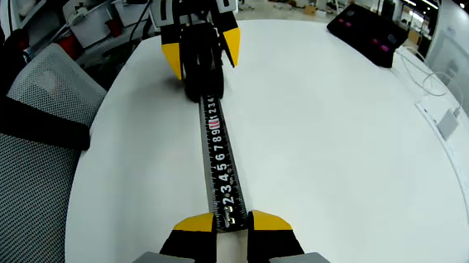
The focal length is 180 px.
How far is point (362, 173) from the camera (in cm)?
13.5
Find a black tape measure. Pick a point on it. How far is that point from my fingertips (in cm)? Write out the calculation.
Where the fingertips would meet: at (237, 206), depth ≈ 12.5 cm
Black tape measure: at (229, 211), depth ≈ 11.6 cm
Ahead = object depth − fingertip depth = 11.6 − 12.5 = -0.9 cm
Right of the fingertips ≈ -0.6 cm
Down from the fingertips ≈ -0.1 cm
Distance = √(ahead² + right² + down²) = √((-0.9)² + (-0.6)² + (-0.1)²) = 1.1 cm
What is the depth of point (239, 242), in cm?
11.1
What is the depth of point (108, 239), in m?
0.108
